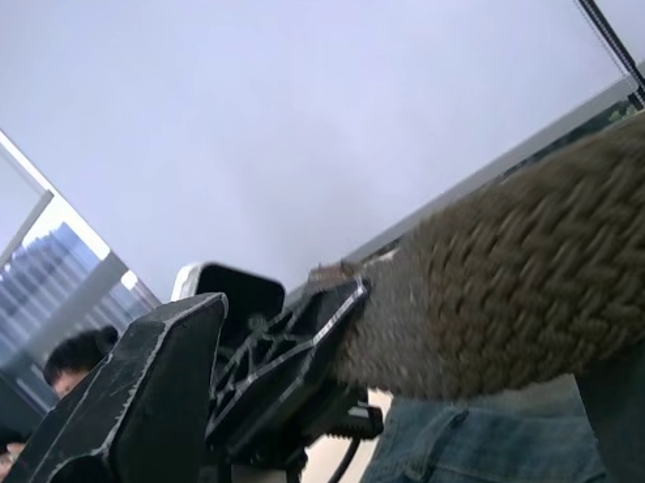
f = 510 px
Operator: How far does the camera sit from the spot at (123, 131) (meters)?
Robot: The camera is 1.244m from the spot at (123, 131).
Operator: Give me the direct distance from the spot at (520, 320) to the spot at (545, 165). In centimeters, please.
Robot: Estimated: 2.3cm.
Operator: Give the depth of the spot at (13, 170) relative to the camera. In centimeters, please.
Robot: Approximately 143.7cm.
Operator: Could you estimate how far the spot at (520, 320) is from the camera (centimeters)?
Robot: Close to 7.5cm.
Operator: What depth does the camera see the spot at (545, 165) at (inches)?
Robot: 2.9in, roughly.
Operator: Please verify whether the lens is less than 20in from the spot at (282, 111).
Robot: No
